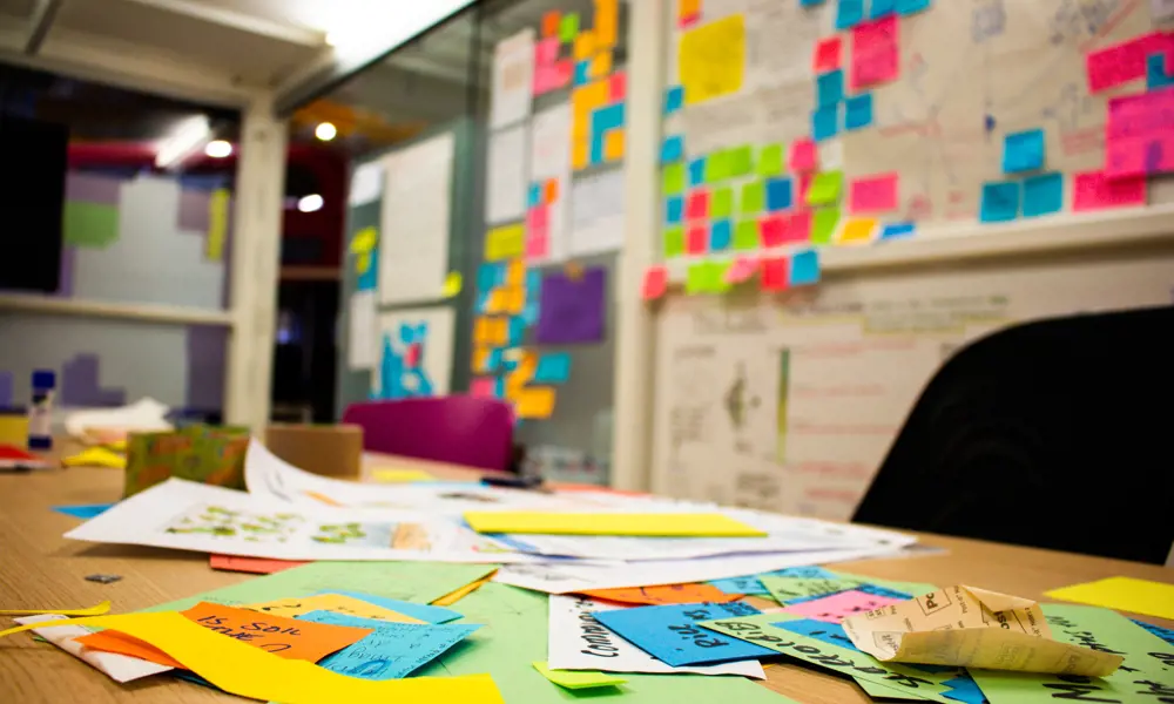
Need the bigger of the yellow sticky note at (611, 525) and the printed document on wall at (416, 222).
The printed document on wall.
